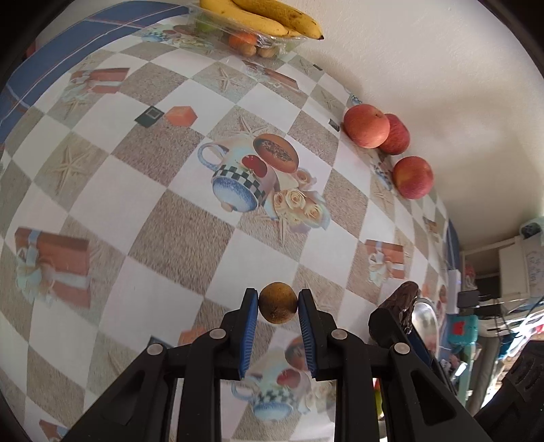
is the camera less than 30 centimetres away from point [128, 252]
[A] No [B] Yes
[B]
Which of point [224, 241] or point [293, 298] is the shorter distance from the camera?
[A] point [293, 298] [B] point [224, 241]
[A]
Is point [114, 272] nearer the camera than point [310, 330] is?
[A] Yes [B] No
[B]
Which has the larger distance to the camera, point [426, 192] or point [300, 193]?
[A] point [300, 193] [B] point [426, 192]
[B]
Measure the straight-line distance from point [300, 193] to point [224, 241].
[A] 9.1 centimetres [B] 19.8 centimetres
[A]
